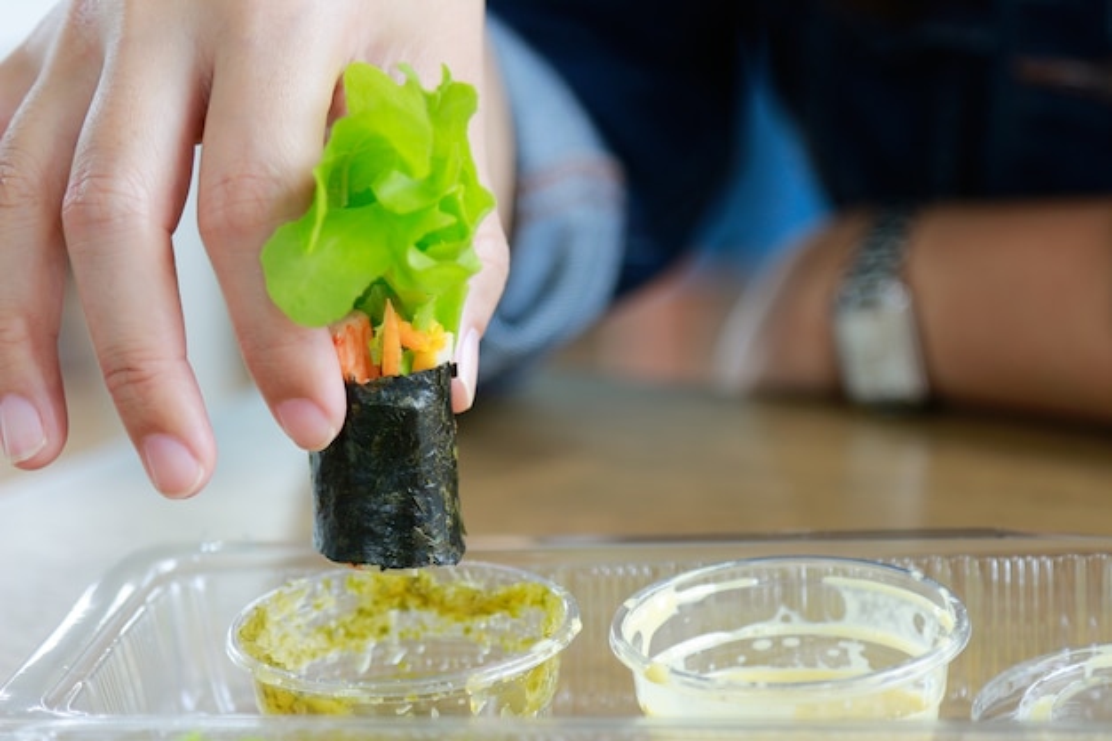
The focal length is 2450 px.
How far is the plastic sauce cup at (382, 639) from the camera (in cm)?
50.8
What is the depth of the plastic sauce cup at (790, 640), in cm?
50.3
